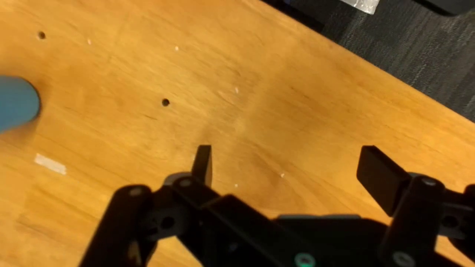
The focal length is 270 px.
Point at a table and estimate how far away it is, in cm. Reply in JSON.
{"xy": [259, 111], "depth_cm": 31.9}
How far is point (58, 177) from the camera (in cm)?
34.6
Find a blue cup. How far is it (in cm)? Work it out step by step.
Pixel: (16, 102)
Edges: (20, 77), (20, 125)
Size in pixels = 125 - 77 = 48 px
Physical size ≈ 5.5 cm
Depth = focal length × physical size / size in pixels = 270 × 5.5 / 48 = 30.9 cm
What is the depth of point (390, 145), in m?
0.324
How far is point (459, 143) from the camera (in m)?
0.323
